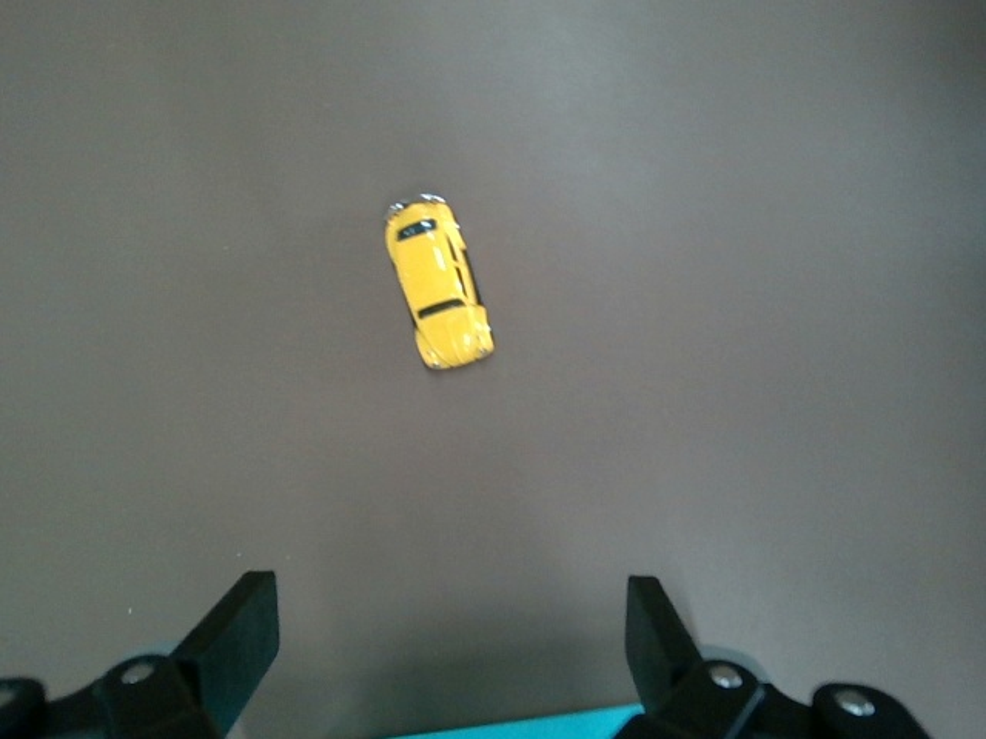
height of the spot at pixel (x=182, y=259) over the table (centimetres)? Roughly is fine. 0 centimetres
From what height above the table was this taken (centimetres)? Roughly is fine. 39 centimetres
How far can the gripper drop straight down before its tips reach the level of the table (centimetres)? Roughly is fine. 24 centimetres
